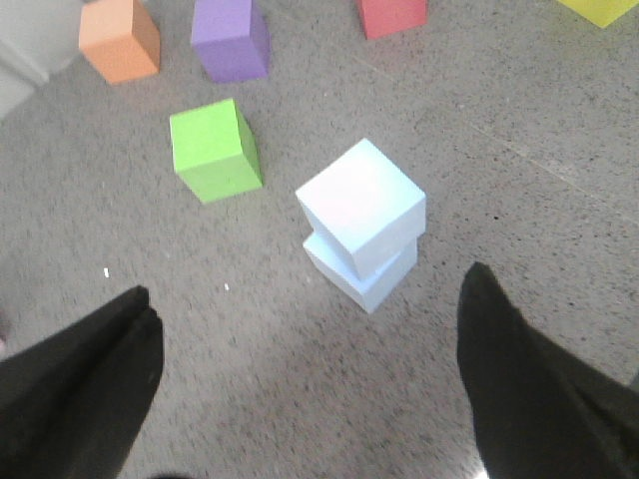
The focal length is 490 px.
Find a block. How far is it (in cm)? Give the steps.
Position in the image: (118, 42)
Endpoints: (79, 41), (160, 41)
Apparent size = 160 - 79 = 81 px
True size ≈ 8.5 cm
Depth = focal length · true size / apparent size = 490 · 8.5 / 81 = 51.4 cm
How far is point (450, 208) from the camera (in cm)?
41.7
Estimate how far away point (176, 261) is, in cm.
44.3
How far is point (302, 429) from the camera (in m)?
0.365
